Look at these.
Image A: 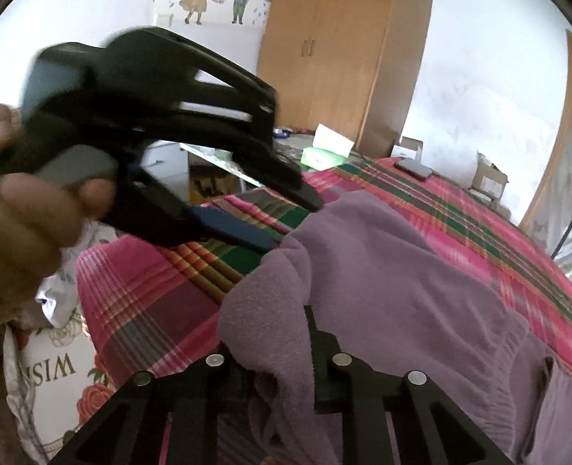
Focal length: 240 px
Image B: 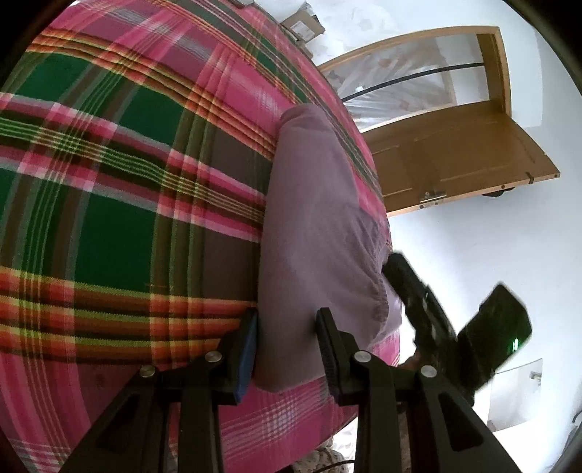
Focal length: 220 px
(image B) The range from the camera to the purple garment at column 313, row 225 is 0.162 m.
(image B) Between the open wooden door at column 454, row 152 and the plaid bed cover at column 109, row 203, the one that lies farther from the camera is the open wooden door.
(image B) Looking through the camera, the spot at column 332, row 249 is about 0.178 m away.
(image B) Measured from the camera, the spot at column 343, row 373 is 0.074 m away.
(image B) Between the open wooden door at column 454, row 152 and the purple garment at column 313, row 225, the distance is 1.648 m.
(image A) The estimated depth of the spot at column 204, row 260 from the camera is 0.174 m.
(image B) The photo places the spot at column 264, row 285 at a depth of 0.125 m.
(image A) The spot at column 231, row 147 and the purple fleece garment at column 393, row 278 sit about 0.135 m from each other.
